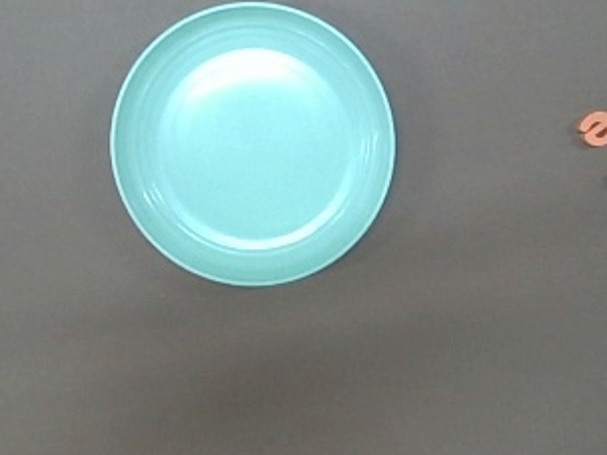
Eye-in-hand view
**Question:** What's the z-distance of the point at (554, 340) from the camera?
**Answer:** The camera is 59.6 cm from the point at (554, 340).

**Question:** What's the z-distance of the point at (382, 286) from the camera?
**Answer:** The camera is 58.3 cm from the point at (382, 286).

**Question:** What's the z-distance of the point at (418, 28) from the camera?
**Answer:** The camera is 55.3 cm from the point at (418, 28).

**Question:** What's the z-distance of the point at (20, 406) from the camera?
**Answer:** The camera is 58.6 cm from the point at (20, 406).

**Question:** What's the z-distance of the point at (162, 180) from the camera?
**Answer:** The camera is 55.4 cm from the point at (162, 180).

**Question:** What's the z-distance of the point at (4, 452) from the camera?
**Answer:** The camera is 59.1 cm from the point at (4, 452).

